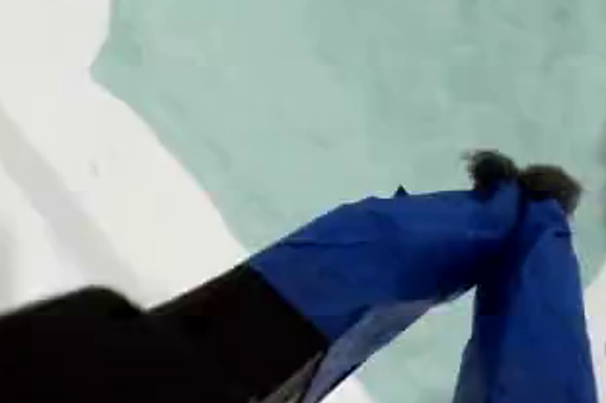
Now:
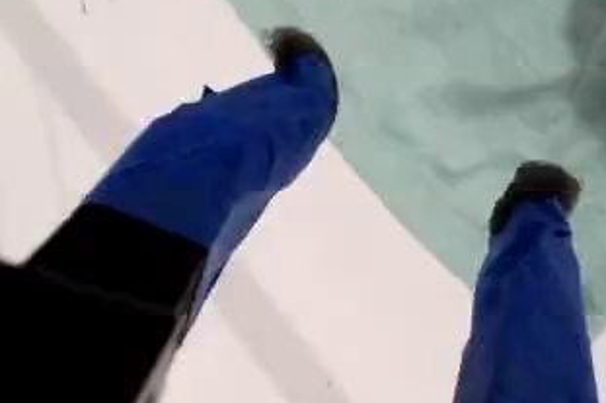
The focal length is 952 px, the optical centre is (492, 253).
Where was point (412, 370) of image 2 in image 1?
out of view
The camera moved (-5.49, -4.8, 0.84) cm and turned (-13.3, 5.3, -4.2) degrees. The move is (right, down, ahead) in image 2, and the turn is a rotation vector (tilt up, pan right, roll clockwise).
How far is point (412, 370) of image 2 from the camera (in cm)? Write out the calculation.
Match in image 1: out of view, so can't triangulate
Estimated depth ≈ 37.6 cm
